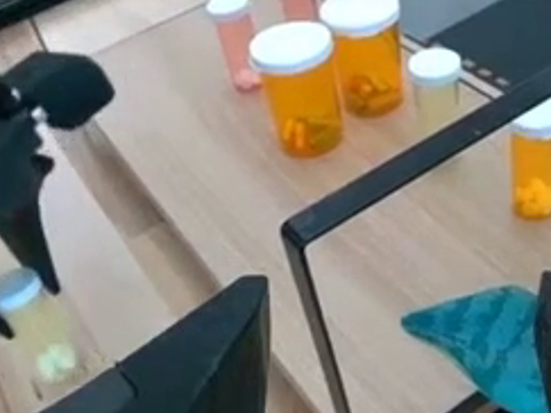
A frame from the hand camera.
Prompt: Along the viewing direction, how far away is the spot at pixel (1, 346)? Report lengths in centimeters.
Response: 43.8 centimeters

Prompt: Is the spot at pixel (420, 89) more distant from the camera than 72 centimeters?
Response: no

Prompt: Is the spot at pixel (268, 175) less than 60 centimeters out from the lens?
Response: yes

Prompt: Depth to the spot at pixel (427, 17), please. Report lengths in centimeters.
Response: 226.1 centimeters

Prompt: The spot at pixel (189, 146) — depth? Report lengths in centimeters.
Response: 46.3 centimeters

